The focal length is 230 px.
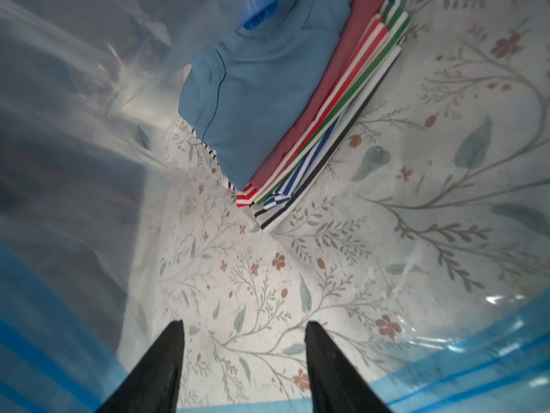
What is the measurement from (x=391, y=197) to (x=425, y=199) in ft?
0.068

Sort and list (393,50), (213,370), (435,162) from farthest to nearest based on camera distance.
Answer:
(213,370), (393,50), (435,162)

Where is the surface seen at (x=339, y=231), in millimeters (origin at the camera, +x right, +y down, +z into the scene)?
(53, 19, 206)

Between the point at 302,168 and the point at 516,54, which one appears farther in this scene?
the point at 302,168

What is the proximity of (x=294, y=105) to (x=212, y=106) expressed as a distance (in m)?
0.125

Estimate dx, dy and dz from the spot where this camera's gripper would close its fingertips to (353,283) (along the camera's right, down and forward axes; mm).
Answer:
(71, 7, 96)

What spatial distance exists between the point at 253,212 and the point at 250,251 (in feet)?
0.149

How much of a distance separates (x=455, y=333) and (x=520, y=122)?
0.388 feet

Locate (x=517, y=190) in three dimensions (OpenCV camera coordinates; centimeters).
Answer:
(13.2, -0.8, 14.6)

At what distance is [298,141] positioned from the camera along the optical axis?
215 millimetres

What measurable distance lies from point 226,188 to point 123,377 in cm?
43.2

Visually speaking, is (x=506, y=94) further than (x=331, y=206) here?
No

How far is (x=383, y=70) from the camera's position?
198 mm

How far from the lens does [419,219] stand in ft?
0.563

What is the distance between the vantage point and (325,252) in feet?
0.692

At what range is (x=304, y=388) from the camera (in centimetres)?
20.1

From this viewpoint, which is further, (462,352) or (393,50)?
(393,50)

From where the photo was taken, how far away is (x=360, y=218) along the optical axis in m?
0.197

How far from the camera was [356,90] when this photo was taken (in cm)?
20.1

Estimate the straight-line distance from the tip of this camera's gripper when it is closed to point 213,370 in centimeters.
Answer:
23.4

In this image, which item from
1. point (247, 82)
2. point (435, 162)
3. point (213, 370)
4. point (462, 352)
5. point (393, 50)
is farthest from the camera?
point (213, 370)

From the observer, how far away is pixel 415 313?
0.164m

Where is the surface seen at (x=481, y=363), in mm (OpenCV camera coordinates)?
(109, 79, 141)

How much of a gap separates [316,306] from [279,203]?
0.306ft

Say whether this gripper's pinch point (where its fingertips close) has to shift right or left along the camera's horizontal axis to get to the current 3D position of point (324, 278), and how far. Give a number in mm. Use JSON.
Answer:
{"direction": "right", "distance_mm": 52}

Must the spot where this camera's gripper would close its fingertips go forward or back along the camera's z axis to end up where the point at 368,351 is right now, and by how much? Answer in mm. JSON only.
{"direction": "forward", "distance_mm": 81}

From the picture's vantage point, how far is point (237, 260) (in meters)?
0.282
